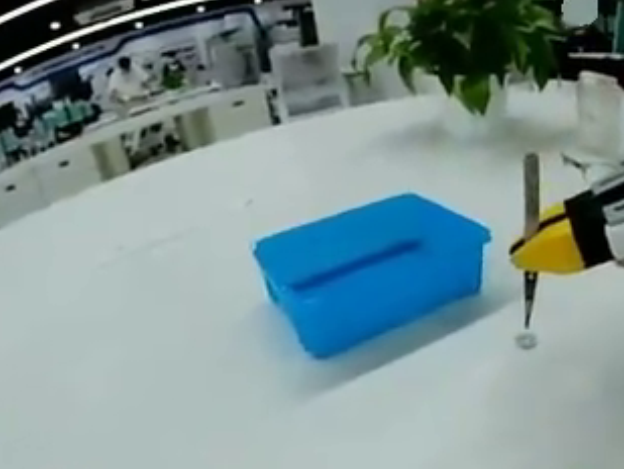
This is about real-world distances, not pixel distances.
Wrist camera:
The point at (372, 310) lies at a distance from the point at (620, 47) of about 177 cm.
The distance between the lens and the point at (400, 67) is 76 cm.
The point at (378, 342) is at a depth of 30 cm.
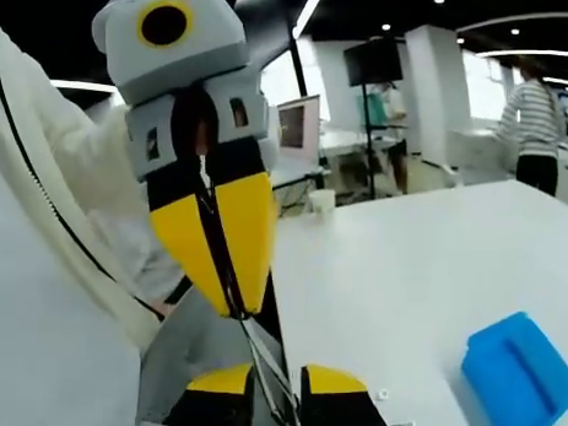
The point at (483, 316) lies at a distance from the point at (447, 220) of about 36 cm.
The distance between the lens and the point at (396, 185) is 261 cm.
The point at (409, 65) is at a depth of 396 cm.
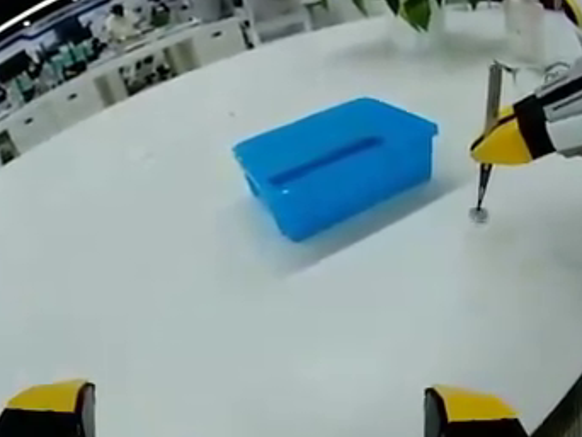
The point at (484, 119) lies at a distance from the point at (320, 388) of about 38 cm.
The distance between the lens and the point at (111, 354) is 24 cm.
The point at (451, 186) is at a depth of 31 cm.
